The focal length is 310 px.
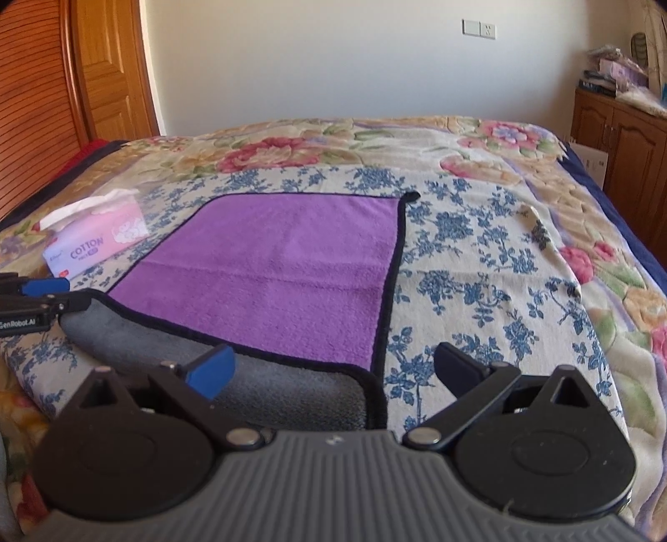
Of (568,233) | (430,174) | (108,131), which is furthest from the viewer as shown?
(108,131)

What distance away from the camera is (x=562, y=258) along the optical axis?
0.266m

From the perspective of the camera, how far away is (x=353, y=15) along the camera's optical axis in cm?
112.2

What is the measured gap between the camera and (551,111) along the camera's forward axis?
117.7cm

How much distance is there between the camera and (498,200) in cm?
37.7

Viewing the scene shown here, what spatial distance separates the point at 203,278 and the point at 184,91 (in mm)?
1854

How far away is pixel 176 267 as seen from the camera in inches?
11.61

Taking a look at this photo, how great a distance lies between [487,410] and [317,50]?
5.541ft

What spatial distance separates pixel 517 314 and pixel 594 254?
235mm

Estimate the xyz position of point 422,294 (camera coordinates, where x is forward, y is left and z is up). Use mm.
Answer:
(250, -73, -18)

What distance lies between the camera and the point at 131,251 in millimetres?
341

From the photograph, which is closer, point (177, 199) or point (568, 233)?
point (568, 233)

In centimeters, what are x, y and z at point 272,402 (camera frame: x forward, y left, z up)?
(15.3, 3.4, -6.9)

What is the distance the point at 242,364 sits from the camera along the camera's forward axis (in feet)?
0.613

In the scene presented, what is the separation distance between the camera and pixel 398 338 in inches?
8.49

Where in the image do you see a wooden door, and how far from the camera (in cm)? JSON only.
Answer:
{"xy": [109, 71], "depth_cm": 109.3}

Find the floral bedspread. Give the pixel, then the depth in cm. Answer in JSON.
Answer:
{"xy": [480, 271], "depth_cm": 27.0}

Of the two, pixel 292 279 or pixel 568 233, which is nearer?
pixel 292 279

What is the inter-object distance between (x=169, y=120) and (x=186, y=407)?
85.23 inches
